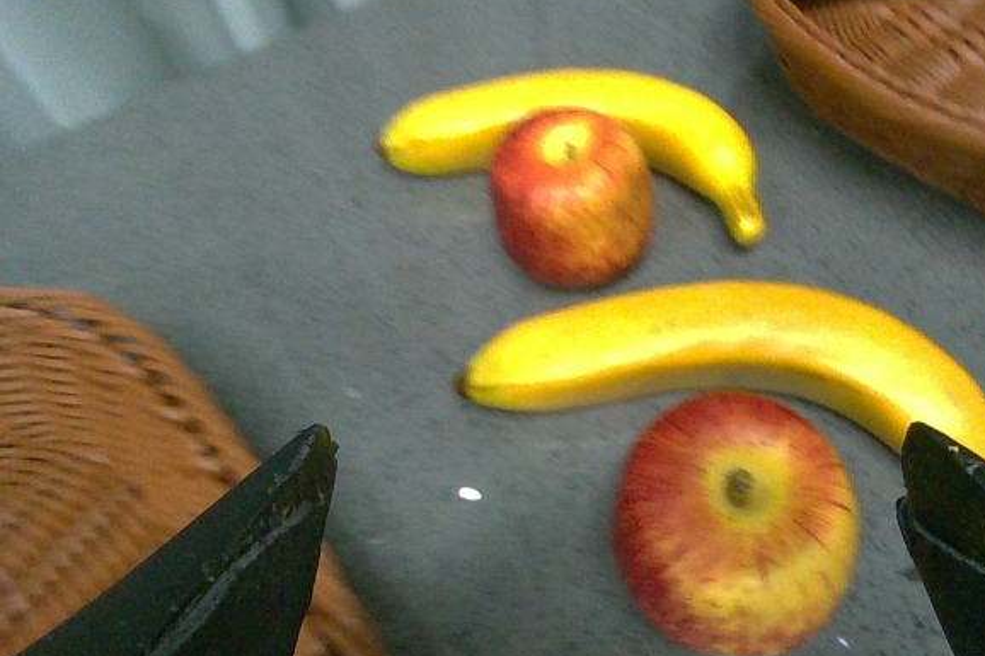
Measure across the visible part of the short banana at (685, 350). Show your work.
True size ≈ 16.2 cm
Edge pixels: (506, 330), (977, 384)
Size in pixels = √((977 - 506)² + (384 - 330)²) = 474 px
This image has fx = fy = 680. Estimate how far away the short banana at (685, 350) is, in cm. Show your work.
Distance from the camera = focal length · true size / size in pixels = 680 · 16.2 / 474 = 23.2 cm
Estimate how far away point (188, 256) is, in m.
0.341
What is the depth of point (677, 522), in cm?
17.8
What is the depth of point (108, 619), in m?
0.063
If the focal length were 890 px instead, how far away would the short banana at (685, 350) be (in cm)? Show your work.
Distance from the camera = focal length · true size / size in pixels = 890 · 16.2 / 474 = 30.4 cm
